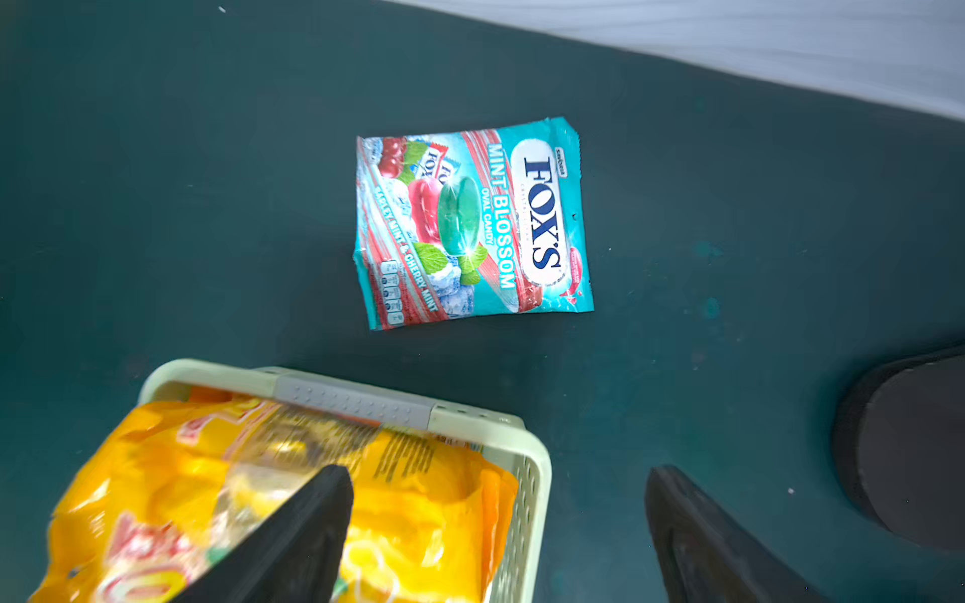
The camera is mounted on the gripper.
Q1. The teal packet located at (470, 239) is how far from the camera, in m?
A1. 0.247 m or so.

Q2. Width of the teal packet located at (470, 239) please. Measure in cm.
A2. Looks like 17.1 cm.

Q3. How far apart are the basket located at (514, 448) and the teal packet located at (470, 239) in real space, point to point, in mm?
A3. My estimate is 136 mm.

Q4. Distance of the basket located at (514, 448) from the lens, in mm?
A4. About 171 mm from the camera.

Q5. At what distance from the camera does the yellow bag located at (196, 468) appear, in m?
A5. Depth: 0.142 m.

